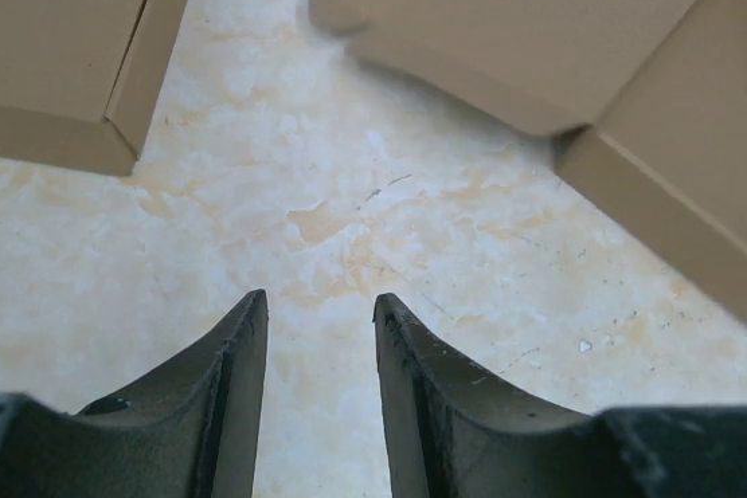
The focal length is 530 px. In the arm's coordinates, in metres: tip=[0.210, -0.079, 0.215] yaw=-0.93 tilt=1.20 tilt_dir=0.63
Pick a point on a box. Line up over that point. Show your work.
Box: pixel (31, 28)
Spot straight below the gripper: (319, 370)
Gap right in the image ≈ -0.185 m
Gap up in the image ≈ 0.203 m
Image right, in the arm's axes = (cos(yaw), sin(yaw)) = (cos(-0.93), sin(-0.93)) = (0.598, -0.802)
Image up, in the arm's axes = (-sin(yaw), cos(yaw)) = (0.802, 0.598)
Move = gap right · image right + gap up · image up = -0.185 · (0.598, -0.802) + 0.203 · (0.802, 0.598) = (0.052, 0.270) m
New position = tip + move = (0.210, -0.079) + (0.052, 0.270) = (0.262, 0.191) m
Distance to move = √(0.052² + 0.270²) = 0.275 m
Already lined up (within 0.02 m)? 0.275 ≥ 0.02, so no
